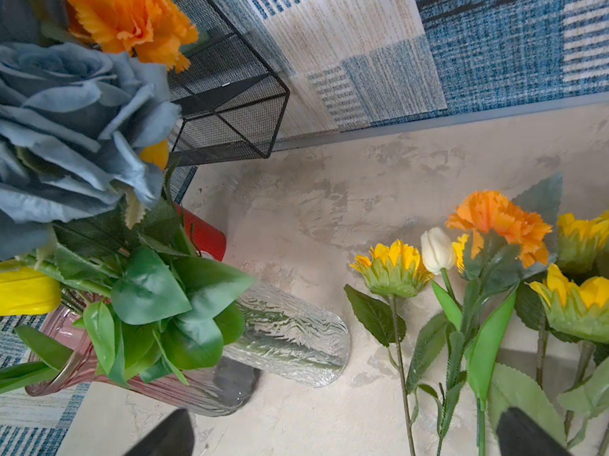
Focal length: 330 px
Which half of the frame is the better place to drop a tool that must not touch the orange carnation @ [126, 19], right or left?
Answer:
Right.
If the robot was trying to centre the orange carnation, did its aim overshoot to the right?
Answer:
Yes.
